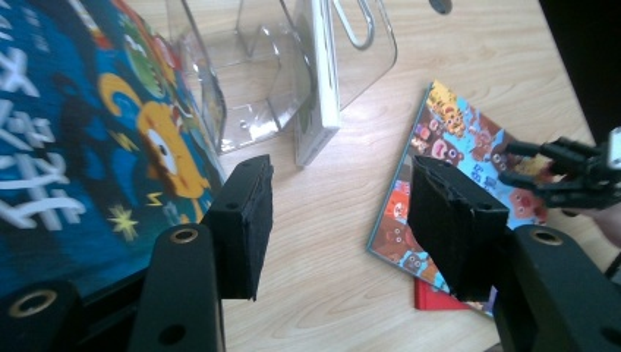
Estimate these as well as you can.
which nearer the surface at column 94, row 100 or the dark blue monster book at column 65, row 147 = the dark blue monster book at column 65, row 147
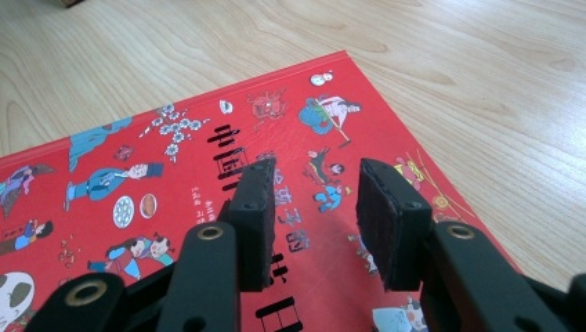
which nearer the surface at column 295, row 94 or the red picture book at column 138, row 180 = the red picture book at column 138, row 180
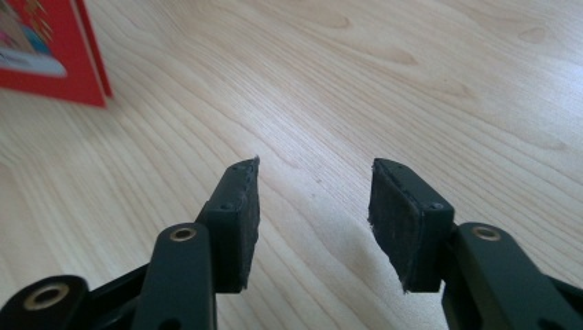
which nearer the red book at column 48, row 47 or the surface at column 178, row 266 = the surface at column 178, row 266
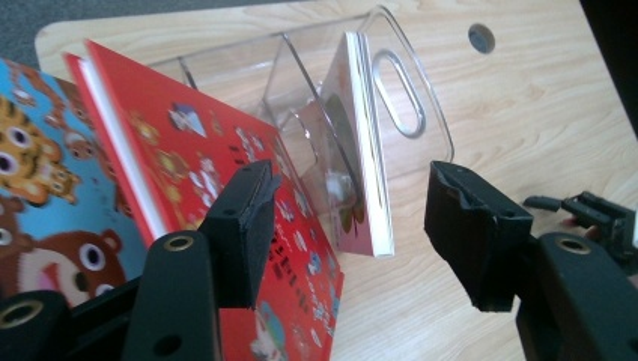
which nearer the surface at column 158, row 139 or the surface at column 336, row 191 = the surface at column 158, row 139
